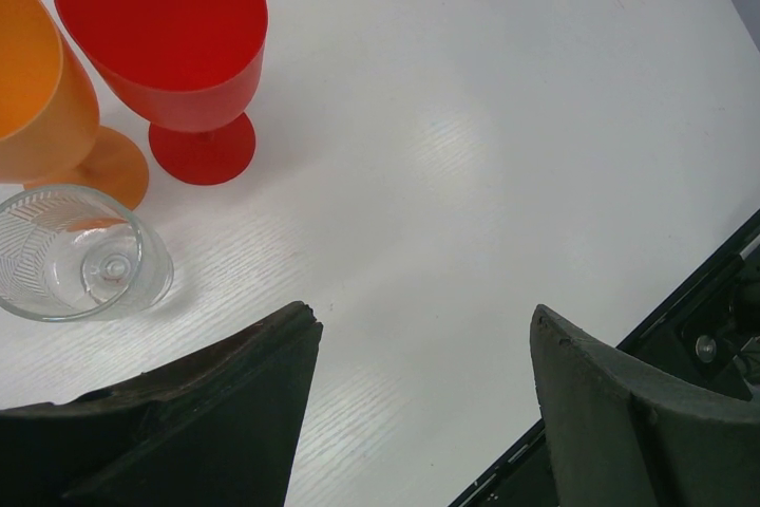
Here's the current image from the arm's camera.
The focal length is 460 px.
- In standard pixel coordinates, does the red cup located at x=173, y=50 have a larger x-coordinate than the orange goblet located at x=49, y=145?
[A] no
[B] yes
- [B] yes
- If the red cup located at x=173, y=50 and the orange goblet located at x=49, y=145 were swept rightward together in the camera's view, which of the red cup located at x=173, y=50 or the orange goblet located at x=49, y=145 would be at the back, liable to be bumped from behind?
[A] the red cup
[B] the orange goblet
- [B] the orange goblet
